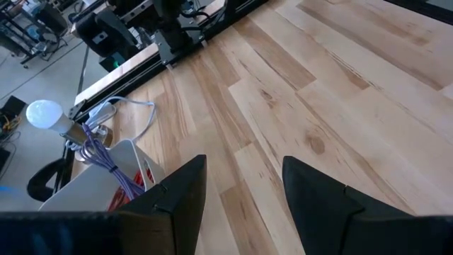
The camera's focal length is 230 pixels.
If the end effector wanted to touch the white bin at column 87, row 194, how should it shift along each of its own axes? Answer in a sentence.
=> Reaching the white bin means the fingers travel 247 mm to the left, 177 mm down and 224 mm forward.
